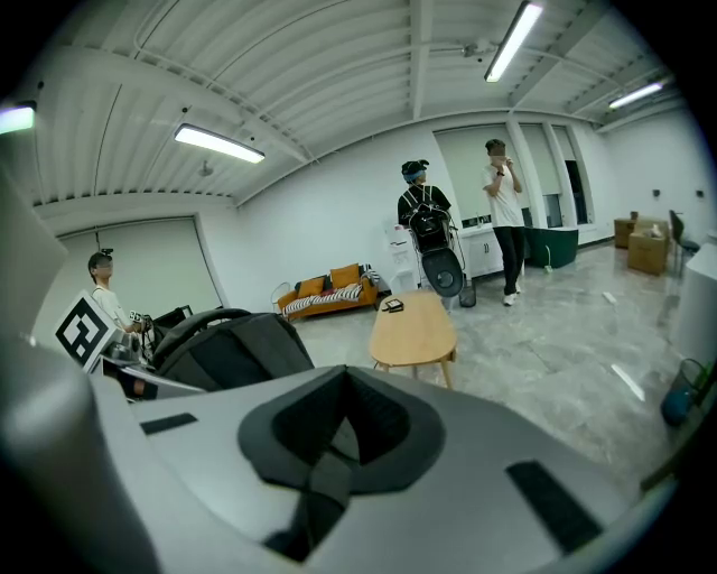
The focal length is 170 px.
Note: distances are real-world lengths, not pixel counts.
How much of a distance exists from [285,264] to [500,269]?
136.89 inches

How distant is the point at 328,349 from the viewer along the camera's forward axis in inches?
68.99

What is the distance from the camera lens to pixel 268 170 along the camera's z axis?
2.330m

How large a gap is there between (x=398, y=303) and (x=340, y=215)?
74.58 inches

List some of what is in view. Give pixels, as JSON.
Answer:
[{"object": "thin dark strap", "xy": [327, 483]}]

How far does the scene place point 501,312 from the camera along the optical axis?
1.316m

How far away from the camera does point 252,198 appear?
278.4cm

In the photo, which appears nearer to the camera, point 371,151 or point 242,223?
point 371,151

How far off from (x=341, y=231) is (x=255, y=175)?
1795 mm

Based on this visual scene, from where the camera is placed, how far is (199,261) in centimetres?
221.1

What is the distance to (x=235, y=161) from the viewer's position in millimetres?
1780

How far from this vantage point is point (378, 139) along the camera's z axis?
2.073 m

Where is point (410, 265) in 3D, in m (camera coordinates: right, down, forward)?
(0.798, -0.320, 2.303)

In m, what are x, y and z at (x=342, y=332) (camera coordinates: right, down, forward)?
(-0.145, 0.546, 2.024)

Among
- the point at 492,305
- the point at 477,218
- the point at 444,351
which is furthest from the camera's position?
the point at 477,218

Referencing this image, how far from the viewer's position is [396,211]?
92.51 inches

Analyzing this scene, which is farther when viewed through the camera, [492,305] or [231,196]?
[231,196]

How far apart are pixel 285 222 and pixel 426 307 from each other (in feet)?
8.992
